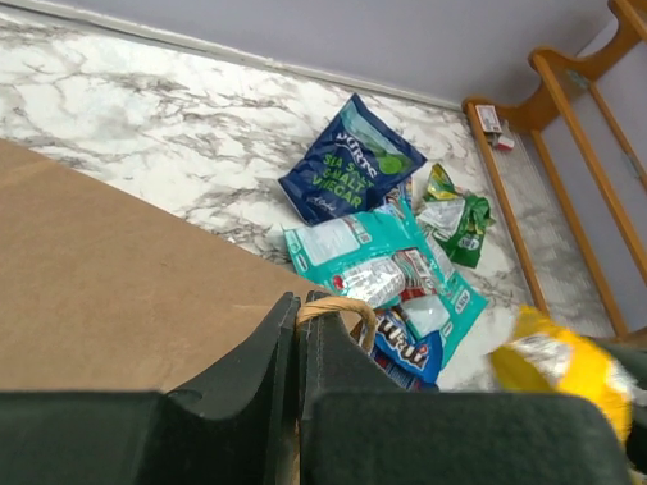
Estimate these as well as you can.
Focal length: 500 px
pixel column 363, row 129 or pixel column 303, row 254 in front - Pixel column 303, row 254.
estimated depth of pixel column 643, row 224 - 74.8 cm.
depth to pixel column 399, row 108 - 85.8 cm.
depth at pixel column 241, row 239 - 55.8 cm.
measured distance pixel column 241, row 239 to pixel column 643, row 224 - 60.7 cm.
